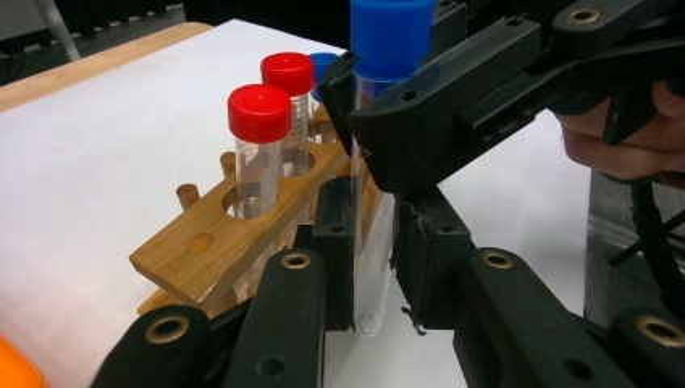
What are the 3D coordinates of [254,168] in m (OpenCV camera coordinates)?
(-0.032, -0.009, 0.127)

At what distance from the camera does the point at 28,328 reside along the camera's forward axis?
18.7 cm

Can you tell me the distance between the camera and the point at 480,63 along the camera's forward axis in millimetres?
68

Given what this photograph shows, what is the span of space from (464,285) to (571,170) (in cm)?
30.7

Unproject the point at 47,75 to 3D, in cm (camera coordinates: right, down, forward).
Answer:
(-35.8, -14.5, 42.2)

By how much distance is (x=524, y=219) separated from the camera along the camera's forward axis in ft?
0.882

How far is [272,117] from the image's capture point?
0.112m

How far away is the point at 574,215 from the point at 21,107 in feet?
1.657

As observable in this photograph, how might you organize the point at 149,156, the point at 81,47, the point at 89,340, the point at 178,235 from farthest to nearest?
the point at 81,47 > the point at 149,156 > the point at 89,340 > the point at 178,235

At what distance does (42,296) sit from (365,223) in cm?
21.9

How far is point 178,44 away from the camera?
460mm

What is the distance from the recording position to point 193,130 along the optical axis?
32.5 cm

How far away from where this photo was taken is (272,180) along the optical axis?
13.4 cm

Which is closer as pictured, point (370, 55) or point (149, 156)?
point (370, 55)

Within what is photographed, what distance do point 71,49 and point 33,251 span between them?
1.647 m

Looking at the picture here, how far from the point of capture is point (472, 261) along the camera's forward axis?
0.231 ft

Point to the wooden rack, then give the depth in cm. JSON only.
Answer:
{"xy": [201, 243], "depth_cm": 13.0}

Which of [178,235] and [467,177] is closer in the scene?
[178,235]
